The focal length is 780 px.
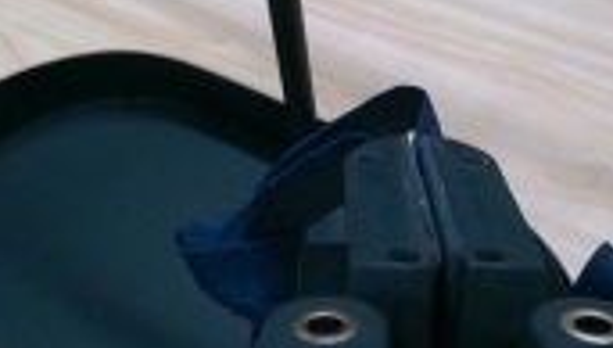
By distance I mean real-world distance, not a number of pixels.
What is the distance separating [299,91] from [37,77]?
15.0 cm

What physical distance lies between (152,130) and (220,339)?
127mm

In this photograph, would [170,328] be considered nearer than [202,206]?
Yes

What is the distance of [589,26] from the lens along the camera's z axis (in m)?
0.400

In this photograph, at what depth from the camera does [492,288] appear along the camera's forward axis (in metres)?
0.078

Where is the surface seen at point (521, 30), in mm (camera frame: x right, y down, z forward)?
(113, -75, 404)

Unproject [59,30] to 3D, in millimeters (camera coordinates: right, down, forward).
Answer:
(-141, -82, 455)

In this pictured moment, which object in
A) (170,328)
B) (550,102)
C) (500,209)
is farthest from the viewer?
(550,102)

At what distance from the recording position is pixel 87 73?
383 mm

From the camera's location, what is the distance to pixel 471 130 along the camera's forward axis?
355mm

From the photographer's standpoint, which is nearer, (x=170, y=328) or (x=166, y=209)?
(x=170, y=328)

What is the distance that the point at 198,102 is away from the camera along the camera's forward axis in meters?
0.375

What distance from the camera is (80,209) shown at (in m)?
0.345

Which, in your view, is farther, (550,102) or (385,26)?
(385,26)

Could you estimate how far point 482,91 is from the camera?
1.224ft

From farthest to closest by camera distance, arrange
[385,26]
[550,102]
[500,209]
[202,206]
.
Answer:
1. [385,26]
2. [550,102]
3. [202,206]
4. [500,209]

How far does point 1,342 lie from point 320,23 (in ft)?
0.759

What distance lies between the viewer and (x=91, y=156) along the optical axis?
36.8 centimetres

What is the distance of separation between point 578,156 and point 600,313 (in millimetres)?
278

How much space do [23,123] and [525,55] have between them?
0.823 feet

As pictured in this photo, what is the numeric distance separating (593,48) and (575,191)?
10.3cm

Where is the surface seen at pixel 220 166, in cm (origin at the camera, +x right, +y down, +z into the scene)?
(-3.8, -0.3, 35.3)

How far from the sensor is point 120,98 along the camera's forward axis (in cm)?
39.5
